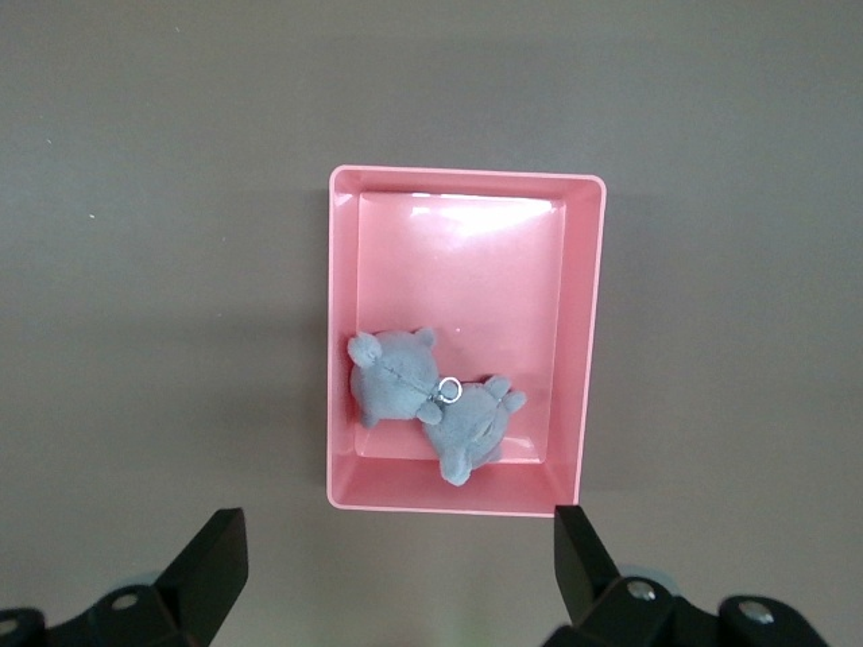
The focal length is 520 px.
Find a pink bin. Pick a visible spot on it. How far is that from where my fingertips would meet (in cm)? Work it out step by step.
Where the fingertips would meet: pixel (400, 515), depth ≈ 16.4 cm
Pink bin: pixel (471, 258), depth ≈ 55.9 cm
Ahead = object depth - fingertip depth = 55.9 - 16.4 = 39.5 cm
Right of the fingertips ≈ 5.0 cm
Down from the fingertips ≈ -13.2 cm
Total distance = sqrt(ahead^2 + right^2 + down^2) = sqrt(39.5^2 + 5.0^2 + (-13.2)^2) = 41.9 cm
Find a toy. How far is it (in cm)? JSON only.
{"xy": [425, 399], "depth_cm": 52.5}
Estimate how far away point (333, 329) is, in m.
0.479
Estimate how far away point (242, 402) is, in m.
0.587
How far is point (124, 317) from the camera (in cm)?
57.4
